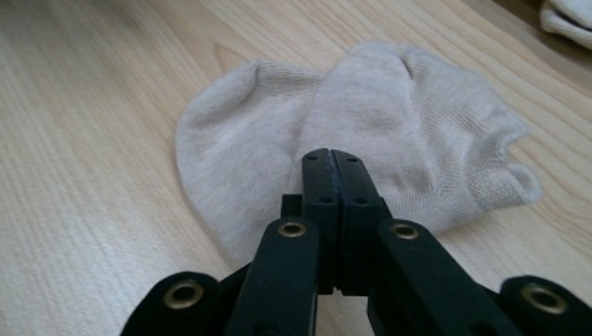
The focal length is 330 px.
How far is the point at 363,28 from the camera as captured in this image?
0.16 m

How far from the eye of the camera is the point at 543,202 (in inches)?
4.66

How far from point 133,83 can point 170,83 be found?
1.5 cm

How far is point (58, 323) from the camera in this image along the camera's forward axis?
3.80 inches

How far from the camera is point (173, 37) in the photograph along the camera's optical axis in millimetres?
154

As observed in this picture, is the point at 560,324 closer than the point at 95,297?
Yes

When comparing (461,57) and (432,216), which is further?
(461,57)

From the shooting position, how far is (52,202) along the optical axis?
114 mm

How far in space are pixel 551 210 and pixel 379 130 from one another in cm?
7.4

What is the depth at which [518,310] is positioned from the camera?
5.3 centimetres

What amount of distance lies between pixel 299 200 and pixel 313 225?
0.01m

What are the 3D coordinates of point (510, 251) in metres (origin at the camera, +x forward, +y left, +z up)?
(0.110, -0.072, -0.028)

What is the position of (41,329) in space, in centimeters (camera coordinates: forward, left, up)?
(9.6, 7.3, -4.6)

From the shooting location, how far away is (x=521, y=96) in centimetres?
14.3

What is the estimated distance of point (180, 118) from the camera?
128 mm

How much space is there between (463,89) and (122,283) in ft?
0.40

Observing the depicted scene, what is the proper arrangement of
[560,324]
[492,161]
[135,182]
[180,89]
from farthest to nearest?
[180,89] > [135,182] > [492,161] > [560,324]

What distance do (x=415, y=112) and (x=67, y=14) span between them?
16.8 centimetres

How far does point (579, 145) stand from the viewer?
13.1 centimetres

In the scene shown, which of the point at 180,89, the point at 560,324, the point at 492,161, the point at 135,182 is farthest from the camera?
the point at 180,89

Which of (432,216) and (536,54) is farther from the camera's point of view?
(536,54)

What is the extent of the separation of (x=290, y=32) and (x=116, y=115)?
85mm

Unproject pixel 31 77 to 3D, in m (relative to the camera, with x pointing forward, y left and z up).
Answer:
(0.140, 0.111, 0.038)
